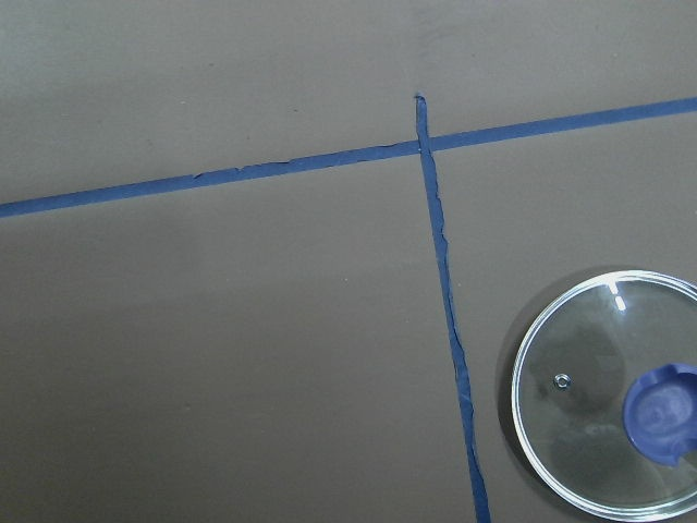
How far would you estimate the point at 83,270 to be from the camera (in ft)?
1.192

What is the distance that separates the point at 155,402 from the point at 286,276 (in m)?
0.130

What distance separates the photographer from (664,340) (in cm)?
35.1

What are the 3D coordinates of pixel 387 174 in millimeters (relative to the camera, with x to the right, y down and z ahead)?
(27, -64, 362)

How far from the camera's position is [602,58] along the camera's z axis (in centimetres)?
36.2

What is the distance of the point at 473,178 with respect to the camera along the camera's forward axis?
0.361 meters

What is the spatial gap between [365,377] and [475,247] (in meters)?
0.120

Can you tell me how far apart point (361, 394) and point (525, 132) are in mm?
220

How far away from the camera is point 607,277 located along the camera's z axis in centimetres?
35.1

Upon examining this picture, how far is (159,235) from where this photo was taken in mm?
363

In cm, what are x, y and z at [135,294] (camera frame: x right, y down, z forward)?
(-15.3, 2.2, 36.2)

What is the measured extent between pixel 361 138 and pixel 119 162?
0.574 ft

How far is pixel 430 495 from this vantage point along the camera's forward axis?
35.5cm

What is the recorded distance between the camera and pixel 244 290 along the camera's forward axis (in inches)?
14.22

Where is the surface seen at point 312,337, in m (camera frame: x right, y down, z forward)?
(-0.026, 0.052, 0.360)

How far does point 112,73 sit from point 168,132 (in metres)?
0.060

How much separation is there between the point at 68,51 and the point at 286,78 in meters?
0.162

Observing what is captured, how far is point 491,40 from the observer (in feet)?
1.192
